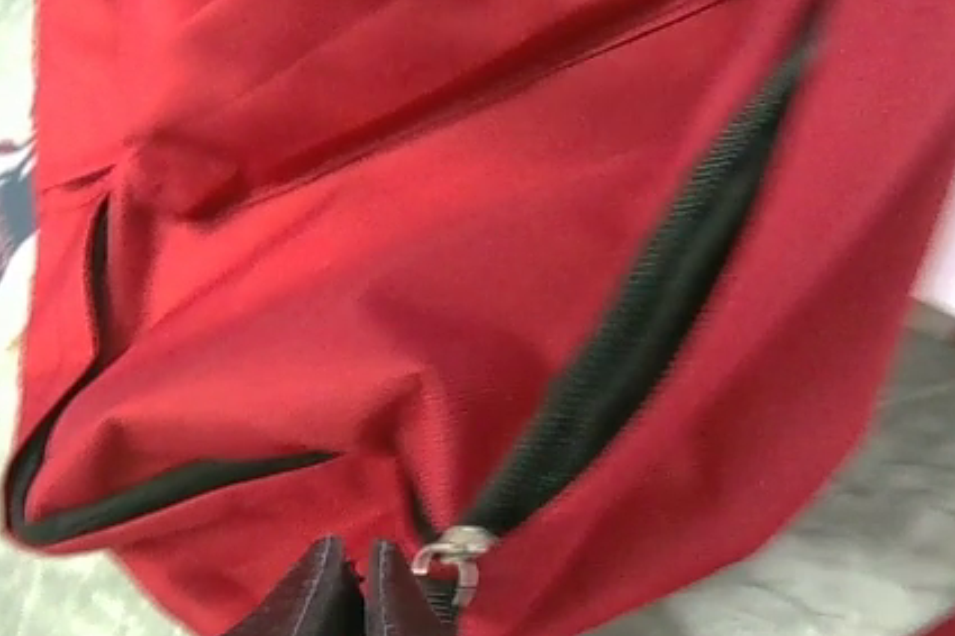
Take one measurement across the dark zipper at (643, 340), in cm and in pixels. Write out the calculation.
Actual span ≈ 1.4 cm
Endpoints: (605, 313), (672, 362)
Apparent span = √((672 - 605)² + (362 - 313)²) = 83 px
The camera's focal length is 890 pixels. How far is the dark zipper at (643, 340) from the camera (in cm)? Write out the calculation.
Distance = focal length × actual span / apparent span = 890 × 1.4 / 83 = 15.0 cm
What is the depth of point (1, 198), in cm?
44.1
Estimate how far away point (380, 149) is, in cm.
29.8
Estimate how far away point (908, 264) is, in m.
0.178
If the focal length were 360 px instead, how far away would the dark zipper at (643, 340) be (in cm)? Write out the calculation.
Distance = focal length × actual span / apparent span = 360 × 1.4 / 83 = 6.1 cm
